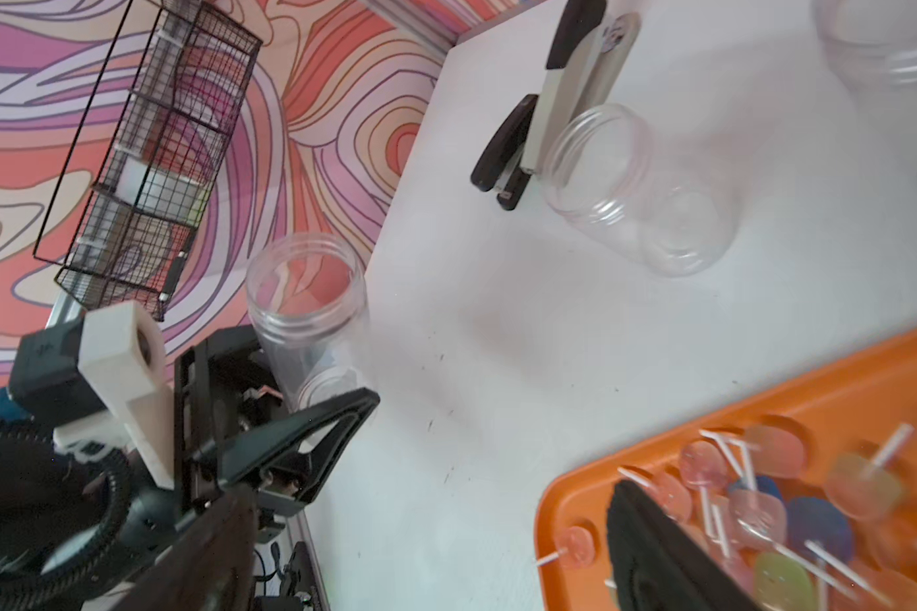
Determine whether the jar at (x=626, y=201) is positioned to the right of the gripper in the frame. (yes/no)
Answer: Yes
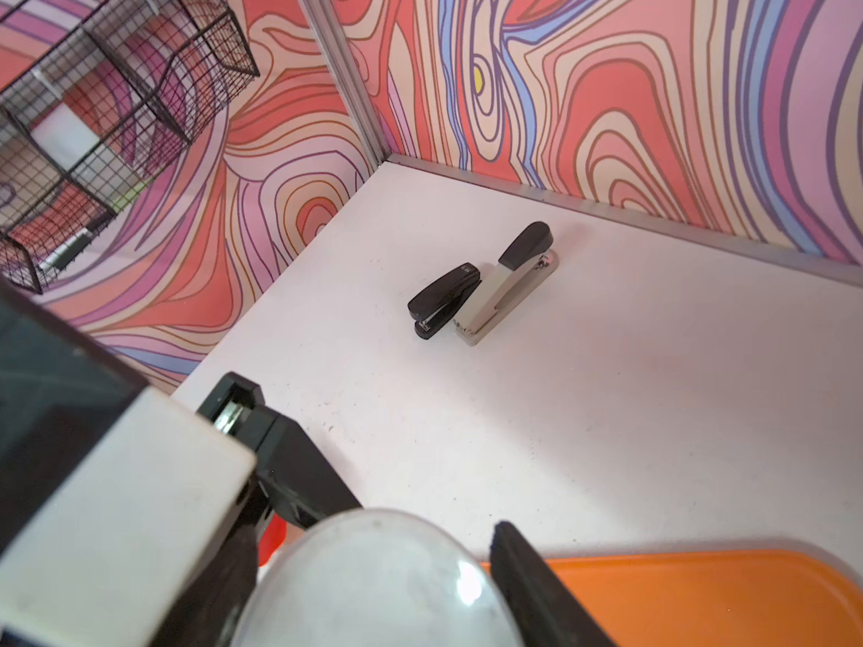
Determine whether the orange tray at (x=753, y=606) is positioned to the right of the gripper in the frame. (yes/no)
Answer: Yes
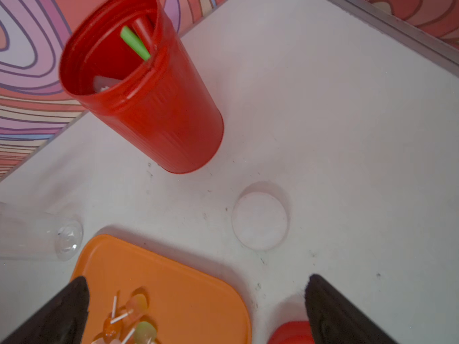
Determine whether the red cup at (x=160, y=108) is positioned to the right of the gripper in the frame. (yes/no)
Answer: No
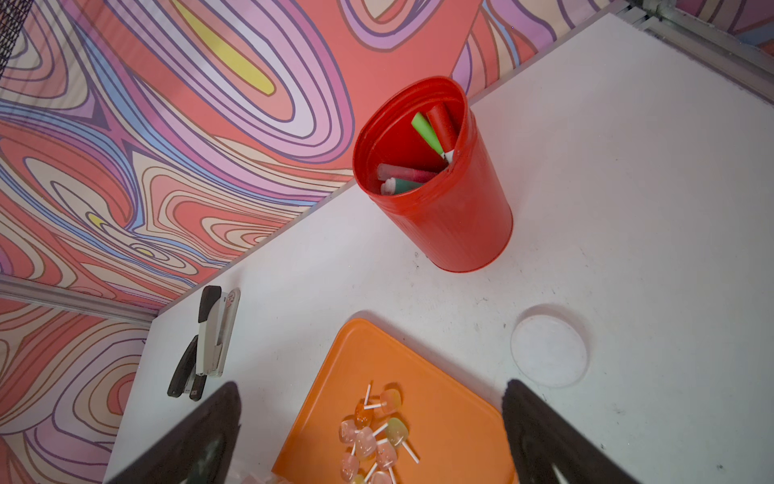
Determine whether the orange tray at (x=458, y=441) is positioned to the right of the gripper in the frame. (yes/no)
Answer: Yes
